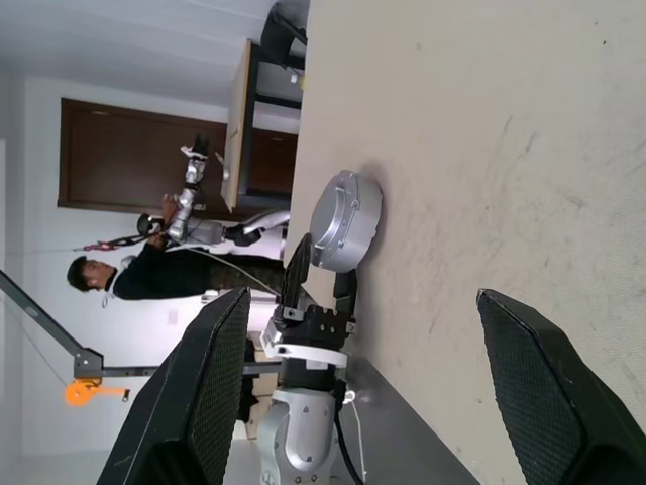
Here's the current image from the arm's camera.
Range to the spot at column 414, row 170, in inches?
11.6 in.

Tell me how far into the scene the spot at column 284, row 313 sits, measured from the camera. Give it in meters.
0.332 m.

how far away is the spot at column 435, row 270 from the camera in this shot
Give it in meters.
0.262 m.

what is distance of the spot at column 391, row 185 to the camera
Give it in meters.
0.327 m.

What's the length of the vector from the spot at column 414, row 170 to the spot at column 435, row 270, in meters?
0.080 m.

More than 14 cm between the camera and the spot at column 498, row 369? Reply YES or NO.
NO.

